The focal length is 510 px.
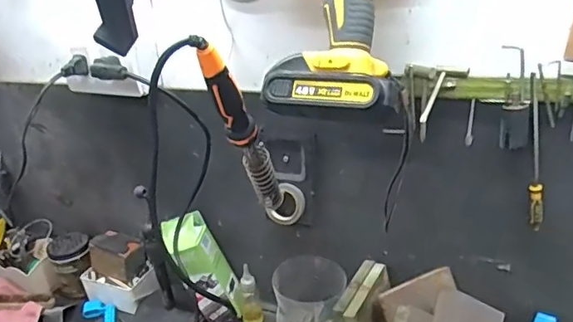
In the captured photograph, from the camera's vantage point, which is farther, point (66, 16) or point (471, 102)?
point (66, 16)

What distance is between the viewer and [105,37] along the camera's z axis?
0.431 m

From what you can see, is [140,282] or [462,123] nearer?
[462,123]

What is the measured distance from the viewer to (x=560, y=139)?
0.511 m

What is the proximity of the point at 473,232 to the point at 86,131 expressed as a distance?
21.99 inches

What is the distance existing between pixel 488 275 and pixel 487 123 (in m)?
0.189

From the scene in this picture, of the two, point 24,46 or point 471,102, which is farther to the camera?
point 24,46

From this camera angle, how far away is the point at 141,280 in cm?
77.8

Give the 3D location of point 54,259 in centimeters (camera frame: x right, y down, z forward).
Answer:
(-36.9, 15.6, 77.9)

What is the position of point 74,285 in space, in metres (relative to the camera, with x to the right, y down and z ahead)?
(-0.349, 0.204, 0.804)

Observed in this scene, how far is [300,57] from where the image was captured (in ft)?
1.508

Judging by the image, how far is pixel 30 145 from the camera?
829mm

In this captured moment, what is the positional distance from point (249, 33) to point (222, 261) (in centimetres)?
31.3

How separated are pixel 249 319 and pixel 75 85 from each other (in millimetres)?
403

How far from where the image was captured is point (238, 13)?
0.597m

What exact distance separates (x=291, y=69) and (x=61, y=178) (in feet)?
1.783

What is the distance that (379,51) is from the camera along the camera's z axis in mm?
555

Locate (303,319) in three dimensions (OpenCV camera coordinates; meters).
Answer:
(0.022, 0.219, 0.691)

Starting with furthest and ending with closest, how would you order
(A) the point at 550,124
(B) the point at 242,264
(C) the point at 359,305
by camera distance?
(B) the point at 242,264
(C) the point at 359,305
(A) the point at 550,124

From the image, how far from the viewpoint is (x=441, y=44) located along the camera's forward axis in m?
0.531

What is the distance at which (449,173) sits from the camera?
1.888 ft

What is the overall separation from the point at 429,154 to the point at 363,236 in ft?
0.464

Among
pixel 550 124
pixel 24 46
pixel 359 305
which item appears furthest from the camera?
pixel 24 46
